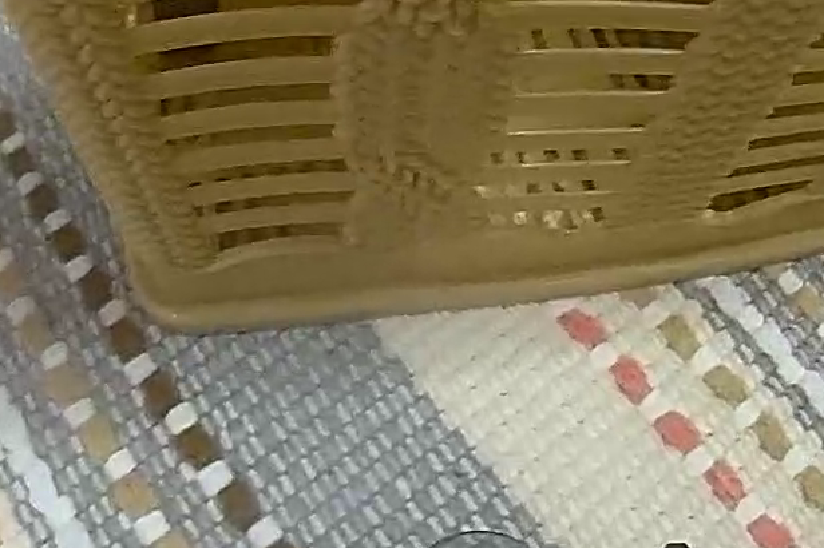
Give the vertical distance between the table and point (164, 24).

7.3cm

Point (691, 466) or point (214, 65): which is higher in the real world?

point (214, 65)

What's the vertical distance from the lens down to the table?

13.6cm

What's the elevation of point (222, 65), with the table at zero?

6.5cm

